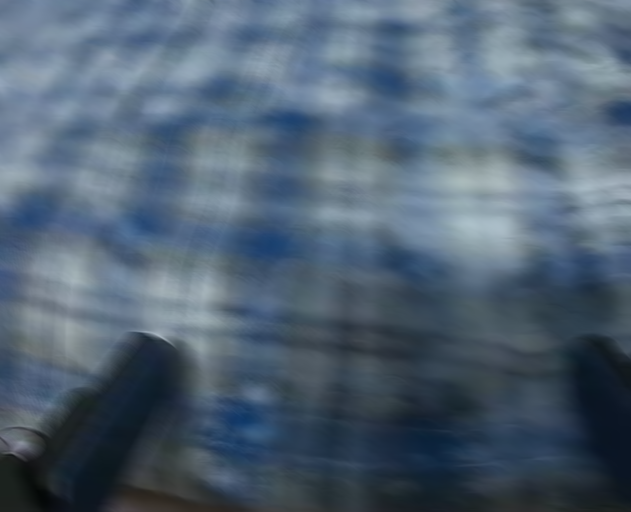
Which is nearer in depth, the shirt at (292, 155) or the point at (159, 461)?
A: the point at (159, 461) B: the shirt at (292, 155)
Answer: A
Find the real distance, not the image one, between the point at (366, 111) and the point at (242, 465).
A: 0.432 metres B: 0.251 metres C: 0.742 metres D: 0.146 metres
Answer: D
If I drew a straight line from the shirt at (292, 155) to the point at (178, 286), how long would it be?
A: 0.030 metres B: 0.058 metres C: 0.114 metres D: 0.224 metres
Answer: B
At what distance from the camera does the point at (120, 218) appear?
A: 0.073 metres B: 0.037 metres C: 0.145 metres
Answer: C
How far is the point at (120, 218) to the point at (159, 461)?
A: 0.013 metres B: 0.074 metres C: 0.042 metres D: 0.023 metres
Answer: B
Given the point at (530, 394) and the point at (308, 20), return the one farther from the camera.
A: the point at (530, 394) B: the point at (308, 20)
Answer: B
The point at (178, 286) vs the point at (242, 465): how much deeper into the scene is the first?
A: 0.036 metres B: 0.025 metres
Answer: B
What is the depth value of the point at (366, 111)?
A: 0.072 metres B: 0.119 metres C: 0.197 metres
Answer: C
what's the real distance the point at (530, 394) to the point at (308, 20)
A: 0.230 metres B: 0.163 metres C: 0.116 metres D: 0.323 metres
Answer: A
